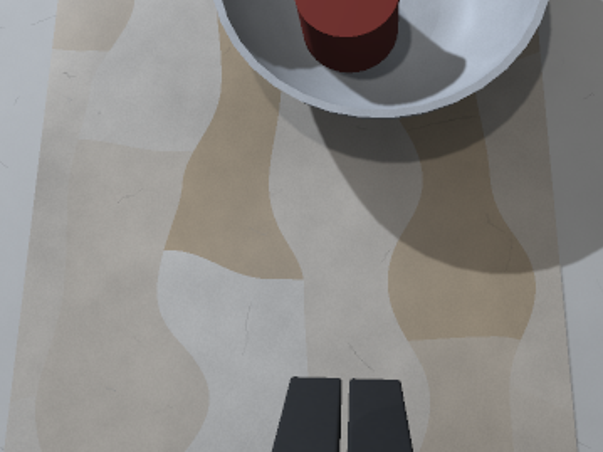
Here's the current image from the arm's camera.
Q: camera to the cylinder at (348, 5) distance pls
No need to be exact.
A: approximately 26 centimetres
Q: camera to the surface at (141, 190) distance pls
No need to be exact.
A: approximately 30 centimetres
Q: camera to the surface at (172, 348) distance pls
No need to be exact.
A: approximately 29 centimetres
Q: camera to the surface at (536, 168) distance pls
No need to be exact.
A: approximately 28 centimetres
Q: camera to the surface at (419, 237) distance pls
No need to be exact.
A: approximately 28 centimetres
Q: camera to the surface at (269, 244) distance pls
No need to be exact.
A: approximately 29 centimetres
